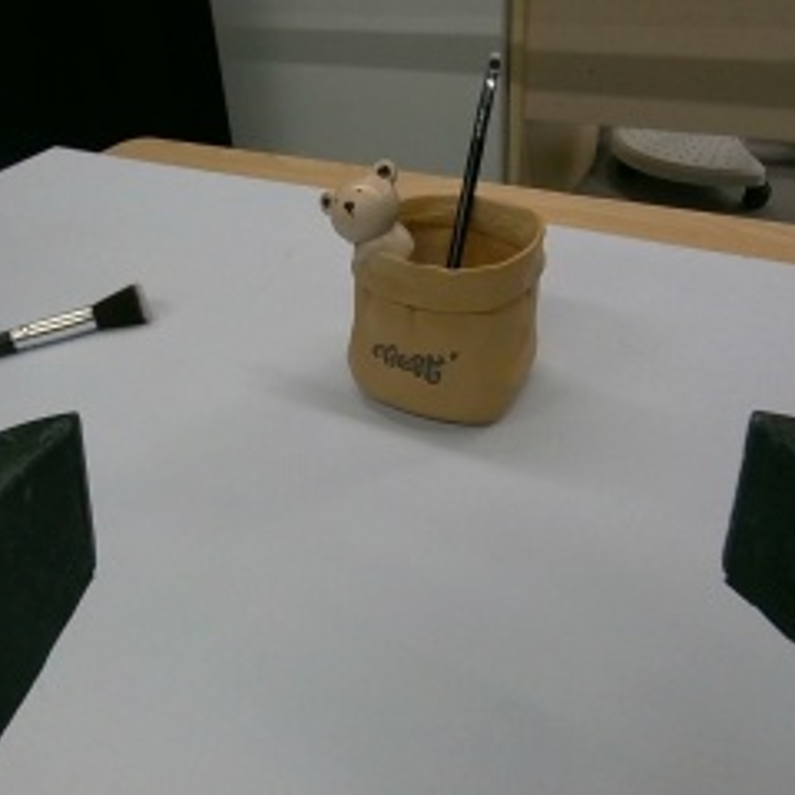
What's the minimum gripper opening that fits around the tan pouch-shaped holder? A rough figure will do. About 7 centimetres.
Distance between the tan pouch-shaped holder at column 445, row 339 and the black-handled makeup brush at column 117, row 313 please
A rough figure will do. Around 21 centimetres, point to point.
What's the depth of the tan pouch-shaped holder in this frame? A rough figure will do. Somewhere near 28 centimetres.
